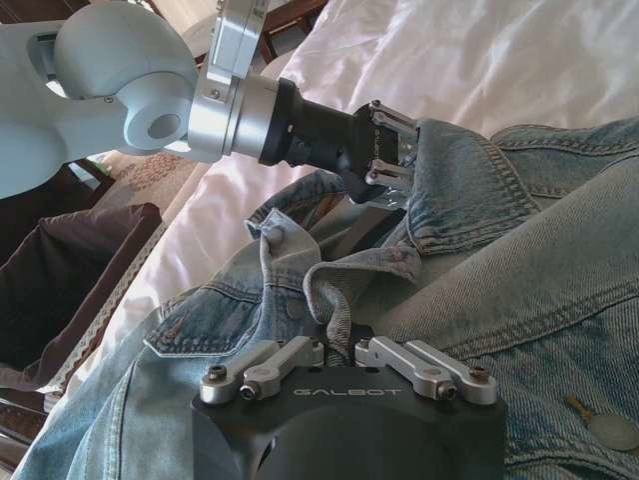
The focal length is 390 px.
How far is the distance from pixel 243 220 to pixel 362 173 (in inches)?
11.12

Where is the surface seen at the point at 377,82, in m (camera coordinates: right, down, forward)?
(0.100, -0.254, 0.622)

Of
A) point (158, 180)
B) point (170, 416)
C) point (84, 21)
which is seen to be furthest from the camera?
point (158, 180)

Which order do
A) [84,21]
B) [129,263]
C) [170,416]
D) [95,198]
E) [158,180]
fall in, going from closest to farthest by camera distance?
[84,21]
[170,416]
[129,263]
[158,180]
[95,198]

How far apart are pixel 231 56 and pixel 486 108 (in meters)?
0.344

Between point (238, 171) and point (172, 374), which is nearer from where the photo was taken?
point (172, 374)

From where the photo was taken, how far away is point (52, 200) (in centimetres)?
270.7

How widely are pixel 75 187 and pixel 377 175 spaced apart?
10.501 ft

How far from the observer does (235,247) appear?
52.3cm

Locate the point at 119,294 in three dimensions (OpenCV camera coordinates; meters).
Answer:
(-0.298, 0.080, 0.591)

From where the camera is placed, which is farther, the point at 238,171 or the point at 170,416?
the point at 238,171

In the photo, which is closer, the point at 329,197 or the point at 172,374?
the point at 172,374

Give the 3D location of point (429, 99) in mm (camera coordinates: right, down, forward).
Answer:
(162, -202, 552)

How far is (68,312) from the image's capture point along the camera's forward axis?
0.870 metres

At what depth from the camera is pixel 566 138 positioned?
0.327 metres

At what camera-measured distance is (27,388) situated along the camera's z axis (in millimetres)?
513

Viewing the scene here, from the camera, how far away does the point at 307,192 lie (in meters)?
0.452

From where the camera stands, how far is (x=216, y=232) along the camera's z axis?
551mm

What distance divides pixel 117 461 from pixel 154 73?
302mm

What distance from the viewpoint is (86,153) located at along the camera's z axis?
267 mm

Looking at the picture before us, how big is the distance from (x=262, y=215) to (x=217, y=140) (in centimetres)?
14.4

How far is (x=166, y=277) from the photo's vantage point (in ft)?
1.668

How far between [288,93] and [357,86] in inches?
15.12
